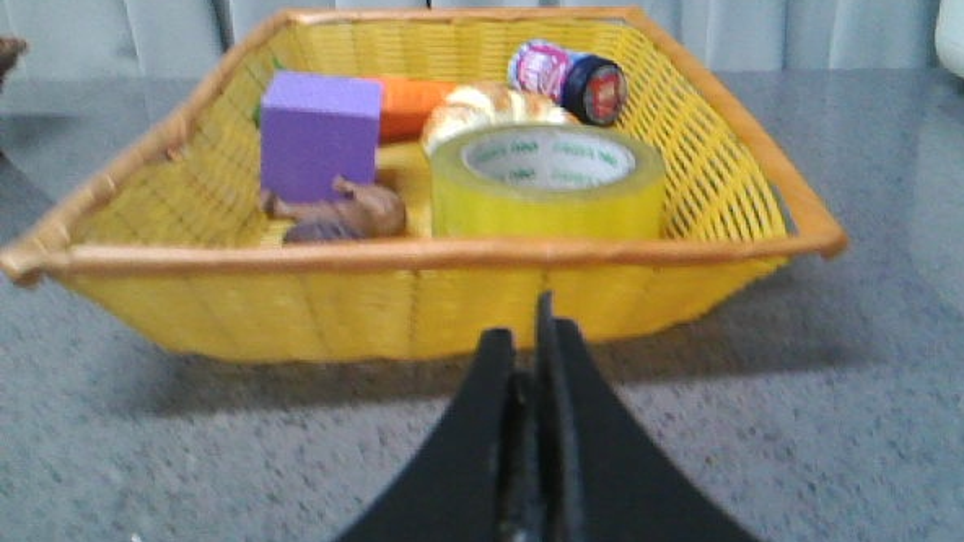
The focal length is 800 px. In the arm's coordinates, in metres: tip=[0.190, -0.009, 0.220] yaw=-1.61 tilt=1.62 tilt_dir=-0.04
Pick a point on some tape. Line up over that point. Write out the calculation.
Tape: at (482, 202)
Spot straight below the gripper: below the picture
Gap right in the picture ≈ -0.021 m
Gap up in the picture ≈ 0.213 m
Picture right, in the arm's axes = (cos(yaw), sin(yaw)) = (cos(-1.61), sin(-1.61)) = (-0.039, -0.999)
Picture up, in the arm's axes = (-sin(yaw), cos(yaw)) = (0.999, -0.039)
Move = gap right × picture right + gap up × picture up = -0.021 × (-0.039, -0.999) + 0.213 × (0.999, -0.039) = (0.214, 0.013) m
Goal = tip + move = (0.190, -0.009) + (0.214, 0.013) = (0.404, 0.004) m
Length of the move = √(0.214² + 0.013²) = 0.214 m
Lined up already (within 0.02 m)? 0.214 ≥ 0.02, so no
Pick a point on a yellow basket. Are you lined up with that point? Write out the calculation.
Yellow basket: at (186, 298)
Spot straight below the gripper: below the picture
Gap right in the picture ≈ -0.125 m
Gap up in the picture ≈ 0.157 m
Picture right, in the arm's axes = (cos(yaw), sin(yaw)) = (cos(-1.61), sin(-1.61)) = (-0.039, -0.999)
Picture up, in the arm's axes = (-sin(yaw), cos(yaw)) = (0.999, -0.039)
Move = gap right × picture right + gap up × picture up = -0.125 × (-0.039, -0.999) + 0.157 × (0.999, -0.039) = (0.162, 0.119) m
Goal = tip + move = (0.190, -0.009) + (0.162, 0.119) = (0.352, 0.110) m
Length of the move = √(0.162² + 0.119²) = 0.201 m
Lined up (within 0.02 m)? 0.201 ≥ 0.02, so no
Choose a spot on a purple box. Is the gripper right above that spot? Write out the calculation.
Purple box: at (319, 121)
Spot straight below the gripper: below the picture
Gap right in the picture ≈ -0.111 m
Gap up in the picture ≈ 0.306 m
Picture right, in the arm's axes = (cos(yaw), sin(yaw)) = (cos(-1.61), sin(-1.61)) = (-0.039, -0.999)
Picture up, in the arm's axes = (-sin(yaw), cos(yaw)) = (0.999, -0.039)
Move = gap right × picture right + gap up × picture up = -0.111 × (-0.039, -0.999) + 0.306 × (0.999, -0.039) = (0.310, 0.099) m
Goal = tip + move = (0.190, -0.009) + (0.310, 0.099) = (0.500, 0.090) m
Length of the move = √(0.310² + 0.099²) = 0.325 m
Lined up (within 0.02 m)? 0.325 ≥ 0.02, so no
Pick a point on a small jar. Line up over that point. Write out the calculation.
Small jar: at (583, 83)
Spot straight below the gripper: below the picture
Gap right in the picture ≈ 0.035 m
Gap up in the picture ≈ 0.427 m
Picture right, in the arm's axes = (cos(yaw), sin(yaw)) = (cos(-1.61), sin(-1.61)) = (-0.039, -0.999)
Picture up, in the arm's axes = (-sin(yaw), cos(yaw)) = (0.999, -0.039)
Move = gap right × picture right + gap up × picture up = 0.035 × (-0.039, -0.999) + 0.427 × (0.999, -0.039) = (0.425, -0.052) m
Goal = tip + move = (0.190, -0.009) + (0.425, -0.052) = (0.615, -0.061) m
Length of the move = √(0.425² + (-0.052)²) = 0.428 m
Lined up already (within 0.02 m)? 0.428 ≥ 0.02, so no
